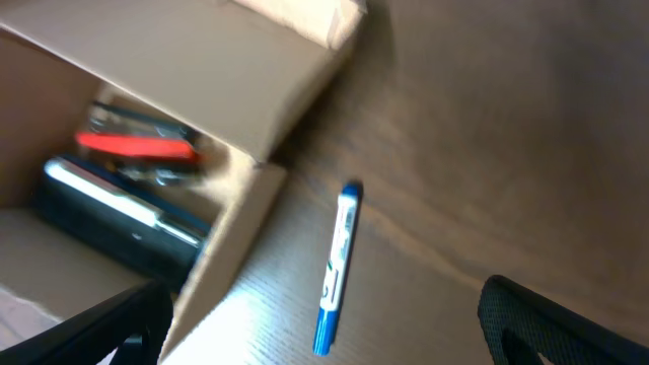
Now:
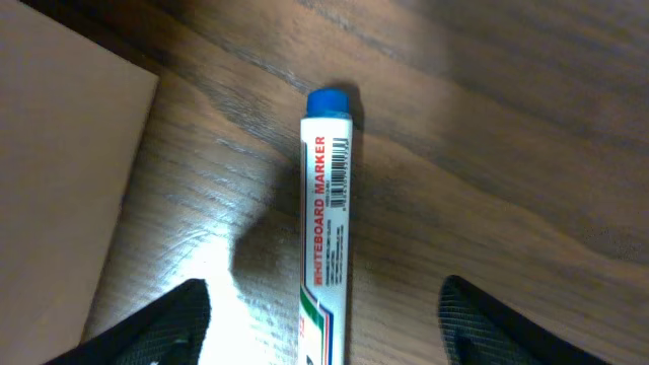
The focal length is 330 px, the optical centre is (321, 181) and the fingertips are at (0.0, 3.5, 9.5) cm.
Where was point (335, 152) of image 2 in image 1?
[348, 211]
